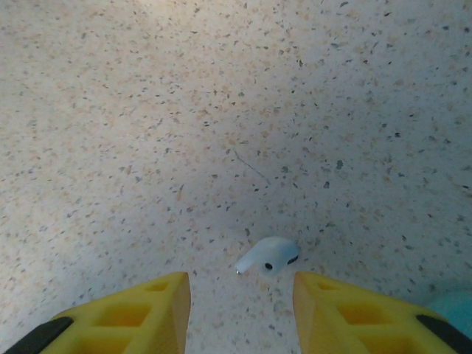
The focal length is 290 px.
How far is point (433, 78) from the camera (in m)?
0.137
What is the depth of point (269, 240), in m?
0.142
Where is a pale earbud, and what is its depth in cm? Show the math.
Pixel: (268, 253)
Edge pixels: (256, 243), (277, 273)
Span in the image = sqrt((277 - 256)^2 + (273 - 243)^2) = 37 px
Physical span: about 1.7 cm
Distance = focal length * physical span / span in the image = 290 * 1.7 / 37 = 13.3 cm
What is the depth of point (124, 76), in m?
0.198
